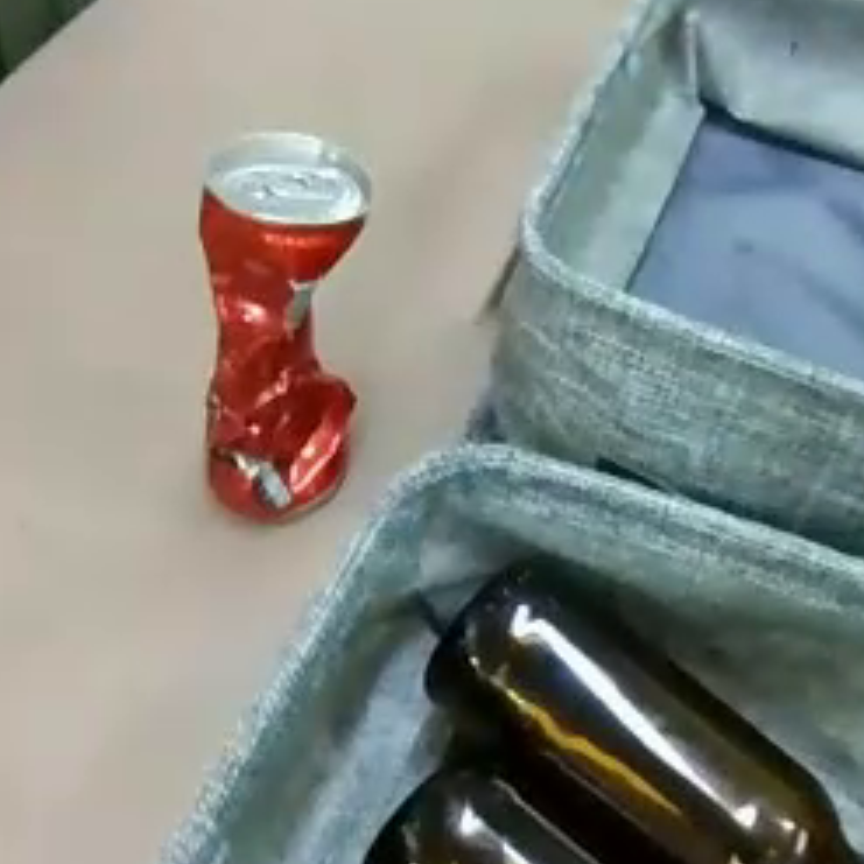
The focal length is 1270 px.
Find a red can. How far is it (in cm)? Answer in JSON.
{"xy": [278, 330], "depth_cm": 38.3}
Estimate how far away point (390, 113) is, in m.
0.57
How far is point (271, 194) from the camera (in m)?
0.36
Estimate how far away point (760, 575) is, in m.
0.34
